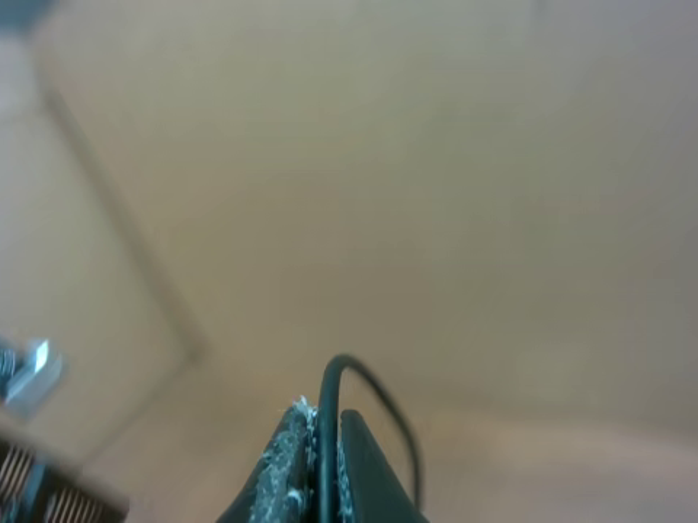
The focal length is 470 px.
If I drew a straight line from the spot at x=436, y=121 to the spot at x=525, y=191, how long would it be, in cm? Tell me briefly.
The direct distance between the spot at x=436, y=121 and the spot at x=525, y=191 works out to 12.0cm.
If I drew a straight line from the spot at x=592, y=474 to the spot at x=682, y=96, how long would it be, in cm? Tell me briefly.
The direct distance between the spot at x=592, y=474 and the spot at x=682, y=96 works out to 44.1cm.
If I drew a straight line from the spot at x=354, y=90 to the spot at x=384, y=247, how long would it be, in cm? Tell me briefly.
The direct distance between the spot at x=354, y=90 and the spot at x=384, y=247 works out to 20.7cm.
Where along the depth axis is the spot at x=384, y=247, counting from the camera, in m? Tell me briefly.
The estimated depth of the spot at x=384, y=247 from the camera is 0.640m.
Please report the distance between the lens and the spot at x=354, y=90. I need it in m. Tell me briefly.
In camera coordinates, the spot at x=354, y=90 has a depth of 0.544m.
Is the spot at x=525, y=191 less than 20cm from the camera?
no
